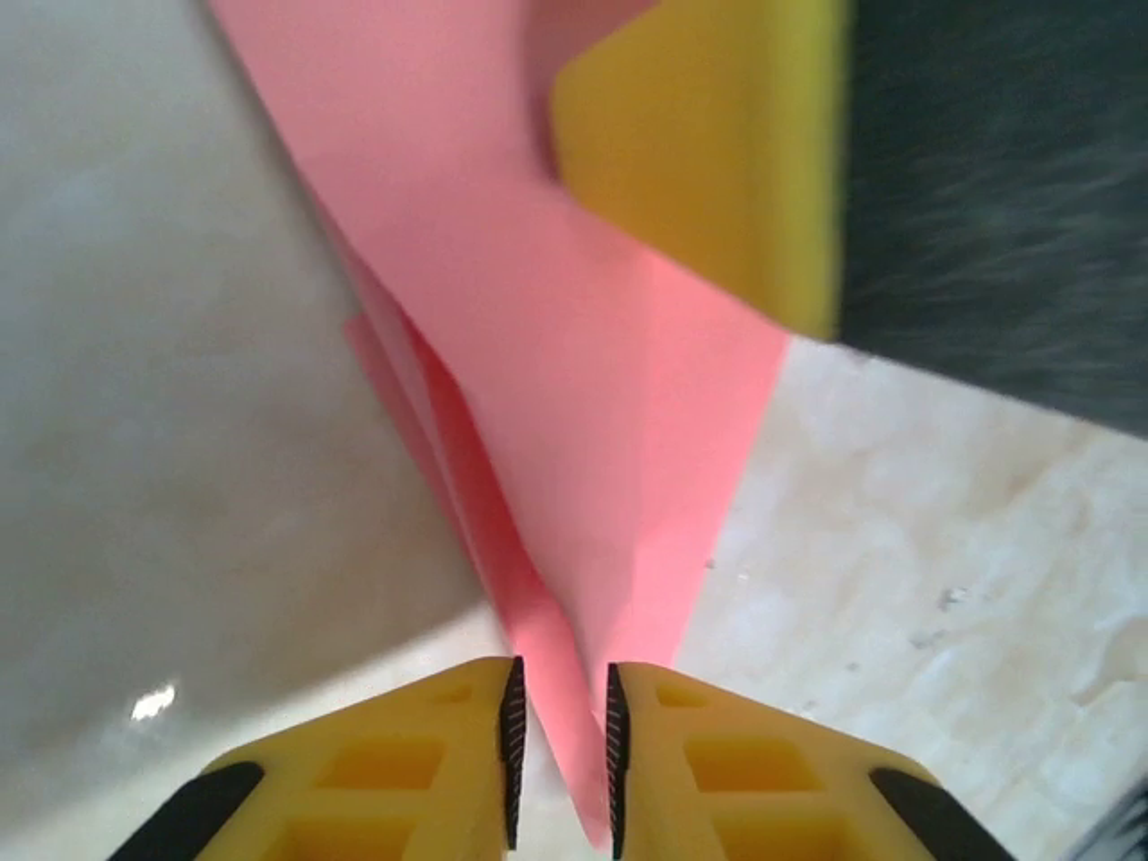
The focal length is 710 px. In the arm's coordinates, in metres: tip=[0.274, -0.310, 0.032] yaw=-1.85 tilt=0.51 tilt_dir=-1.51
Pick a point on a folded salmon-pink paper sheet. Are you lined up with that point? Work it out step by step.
Folded salmon-pink paper sheet: at (592, 449)
Spot straight below the gripper: (514, 629)
Gap right in the picture ≈ 0.013 m
Gap up in the picture ≈ 0.028 m
Picture right, in the arm's axes = (cos(yaw), sin(yaw)) = (cos(-1.85), sin(-1.85)) = (-0.276, -0.961)
Picture up, in the arm's axes = (-sin(yaw), cos(yaw)) = (0.961, -0.276)
Move = gap right · picture right + gap up · picture up = 0.013 · (-0.276, -0.961) + 0.028 · (0.961, -0.276) = (0.023, -0.020) m
New position = tip + move = (0.274, -0.310) + (0.023, -0.020) = (0.297, -0.330) m
Length of the move = √(0.023² + (-0.020)²) = 0.030 m
Lined up (within 0.02 m)? 0.030 ≥ 0.02, so no
